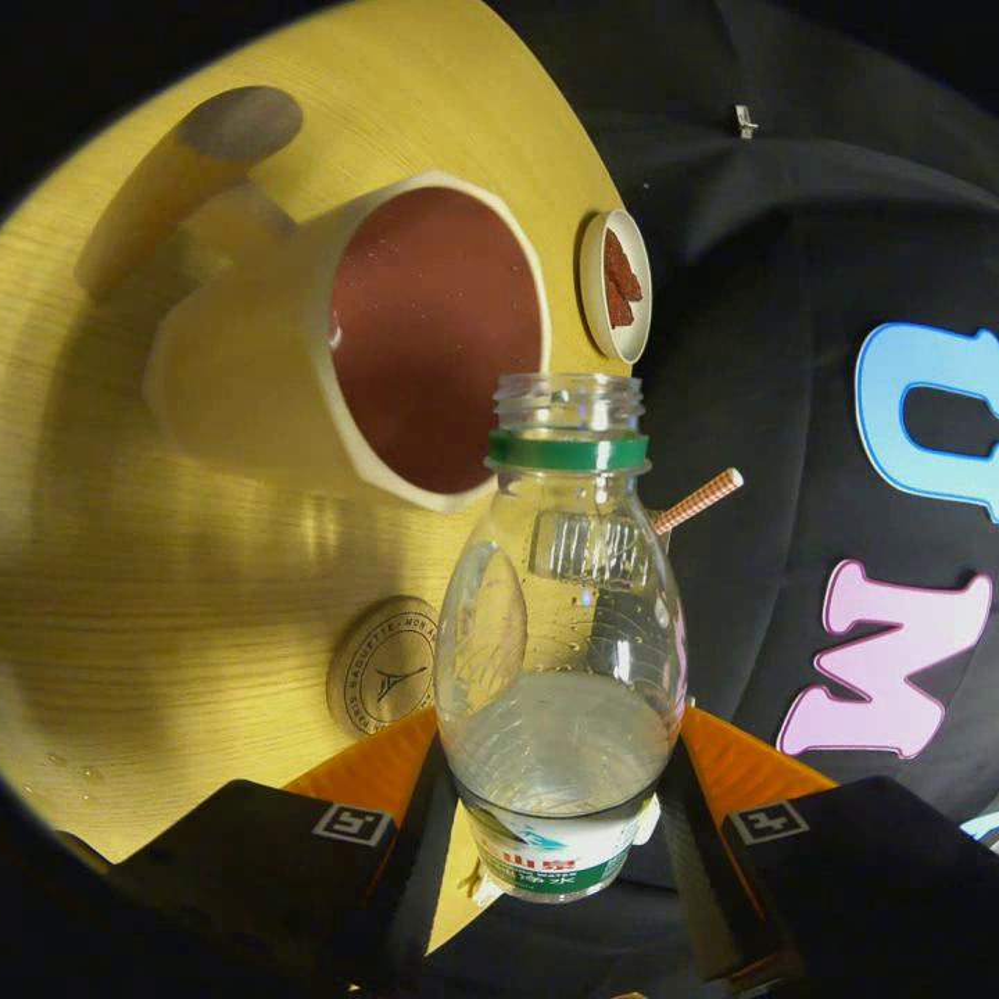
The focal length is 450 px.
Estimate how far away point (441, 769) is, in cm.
9.7
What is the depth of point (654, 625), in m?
0.09
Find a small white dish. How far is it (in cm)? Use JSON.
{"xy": [613, 219], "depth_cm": 39.8}
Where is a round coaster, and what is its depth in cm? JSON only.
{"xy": [379, 677], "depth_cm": 22.1}
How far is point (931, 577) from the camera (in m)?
0.46
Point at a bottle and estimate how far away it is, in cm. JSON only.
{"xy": [558, 668], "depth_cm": 8.7}
